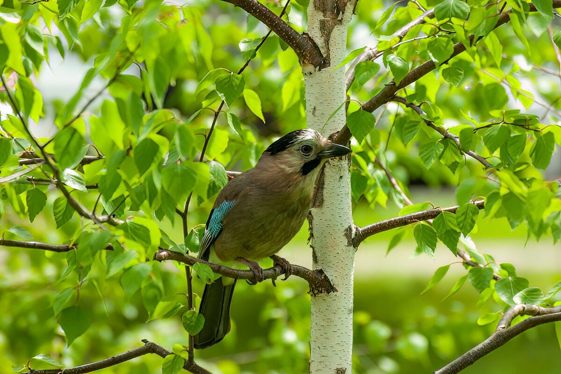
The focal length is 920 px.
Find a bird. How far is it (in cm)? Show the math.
Location: (259, 218)
Endpoints: (193, 346), (311, 130)
Span in pixels = √((311 − 193)² + (346 − 130)²) = 246 px
True span ≈ 30.0 cm
Distance = focal length × true span / span in pixels = 920 × 30.0 / 246 = 112.2 cm
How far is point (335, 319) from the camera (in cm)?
100.8
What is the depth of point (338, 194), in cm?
101.9
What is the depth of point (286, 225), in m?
1.102
